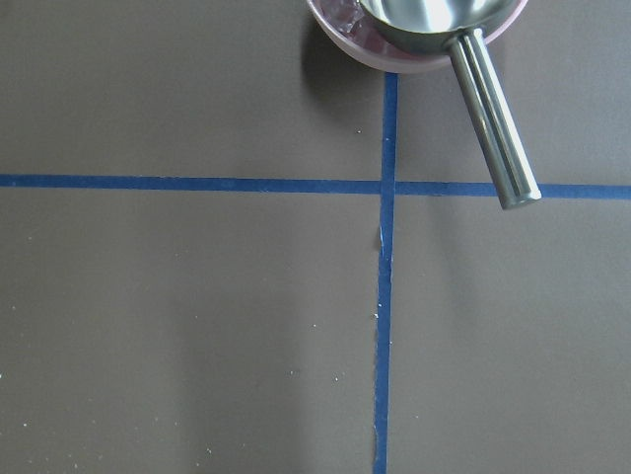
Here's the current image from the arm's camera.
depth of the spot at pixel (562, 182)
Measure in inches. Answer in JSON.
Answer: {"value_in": 13.2}
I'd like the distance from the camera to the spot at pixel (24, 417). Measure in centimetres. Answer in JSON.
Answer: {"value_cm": 35.2}
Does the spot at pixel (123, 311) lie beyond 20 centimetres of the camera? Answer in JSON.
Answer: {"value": true}
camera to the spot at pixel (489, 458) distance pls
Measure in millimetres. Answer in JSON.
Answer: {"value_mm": 336}
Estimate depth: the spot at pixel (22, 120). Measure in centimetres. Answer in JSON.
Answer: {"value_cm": 35.4}
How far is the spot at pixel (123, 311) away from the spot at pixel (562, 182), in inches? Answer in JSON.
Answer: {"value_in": 13.5}
